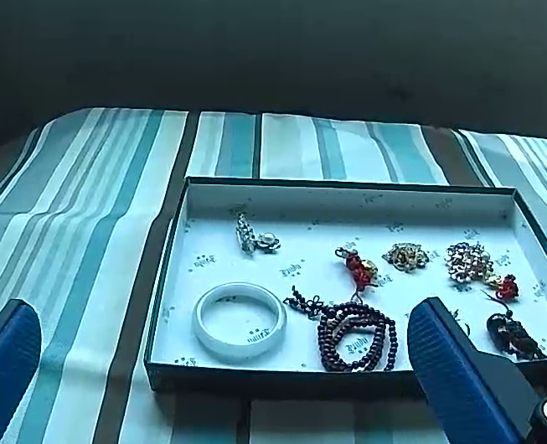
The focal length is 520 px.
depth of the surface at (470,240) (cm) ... 47
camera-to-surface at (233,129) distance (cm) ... 63
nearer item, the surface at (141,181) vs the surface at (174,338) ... surface at (174,338)
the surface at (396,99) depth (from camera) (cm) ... 89
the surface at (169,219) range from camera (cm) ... 48
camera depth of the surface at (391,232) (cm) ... 47
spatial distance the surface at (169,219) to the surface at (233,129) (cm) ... 20
